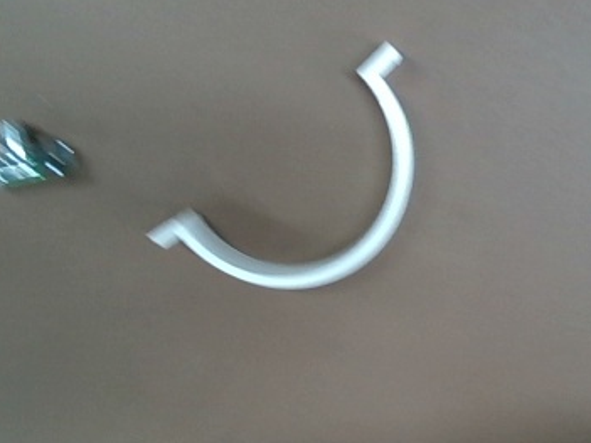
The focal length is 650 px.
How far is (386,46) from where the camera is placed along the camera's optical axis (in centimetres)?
38.2

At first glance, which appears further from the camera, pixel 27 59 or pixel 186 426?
pixel 186 426

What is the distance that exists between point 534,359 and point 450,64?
201 millimetres

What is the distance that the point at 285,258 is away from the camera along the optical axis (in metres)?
0.437

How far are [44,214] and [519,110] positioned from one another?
321 mm

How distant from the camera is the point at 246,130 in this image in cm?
42.5

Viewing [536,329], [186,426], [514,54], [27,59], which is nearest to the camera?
[514,54]

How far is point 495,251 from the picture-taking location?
0.410 metres

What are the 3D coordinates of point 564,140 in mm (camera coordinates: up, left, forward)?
(50, -167, 388)

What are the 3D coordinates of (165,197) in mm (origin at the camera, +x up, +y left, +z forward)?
(16, 84, 444)

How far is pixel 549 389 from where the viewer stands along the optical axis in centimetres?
42.2

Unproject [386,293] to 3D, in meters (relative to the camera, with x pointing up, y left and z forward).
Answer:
(-0.048, -0.061, 0.429)

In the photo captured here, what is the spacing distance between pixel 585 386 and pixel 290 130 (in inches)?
10.20

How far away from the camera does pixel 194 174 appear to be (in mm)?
437

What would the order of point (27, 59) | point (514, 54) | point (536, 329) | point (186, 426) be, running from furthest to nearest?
point (186, 426)
point (27, 59)
point (536, 329)
point (514, 54)

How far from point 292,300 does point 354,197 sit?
0.270 feet

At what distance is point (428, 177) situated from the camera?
16.10 inches

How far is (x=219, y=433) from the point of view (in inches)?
18.65

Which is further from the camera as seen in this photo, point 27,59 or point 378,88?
point 27,59

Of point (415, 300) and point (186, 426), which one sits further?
point (186, 426)

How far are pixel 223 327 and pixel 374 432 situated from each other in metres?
0.128

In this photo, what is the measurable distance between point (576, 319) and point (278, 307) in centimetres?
19.8

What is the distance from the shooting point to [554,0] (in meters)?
0.373
